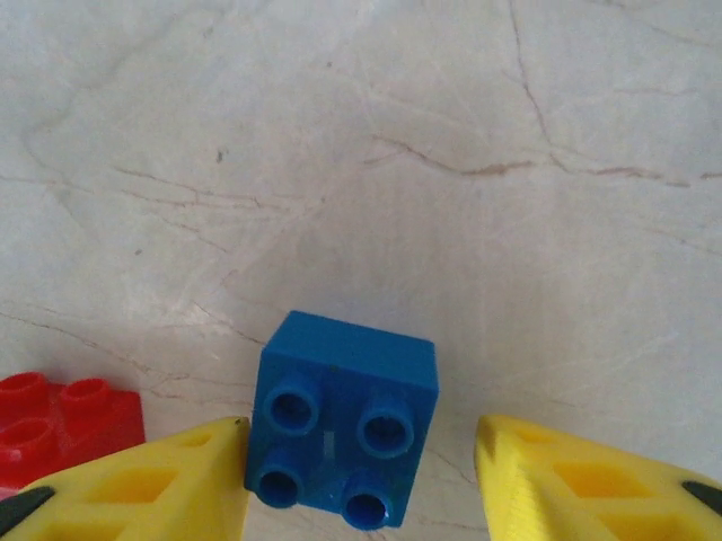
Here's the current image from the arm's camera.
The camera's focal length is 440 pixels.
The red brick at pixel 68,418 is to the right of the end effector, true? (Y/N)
N
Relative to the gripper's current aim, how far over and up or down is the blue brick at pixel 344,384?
That's 3 mm to the left and 22 mm up.
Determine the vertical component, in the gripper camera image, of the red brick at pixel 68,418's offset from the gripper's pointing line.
Go 4 mm up.
